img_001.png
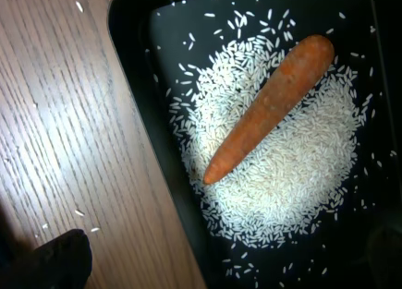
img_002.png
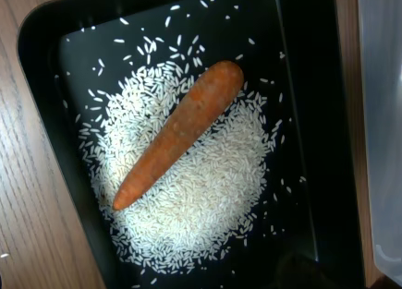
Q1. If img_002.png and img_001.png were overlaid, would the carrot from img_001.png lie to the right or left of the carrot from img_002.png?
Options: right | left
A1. right

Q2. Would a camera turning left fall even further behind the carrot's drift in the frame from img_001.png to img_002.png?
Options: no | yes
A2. no

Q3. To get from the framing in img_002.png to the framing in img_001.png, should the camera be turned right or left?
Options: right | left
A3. left

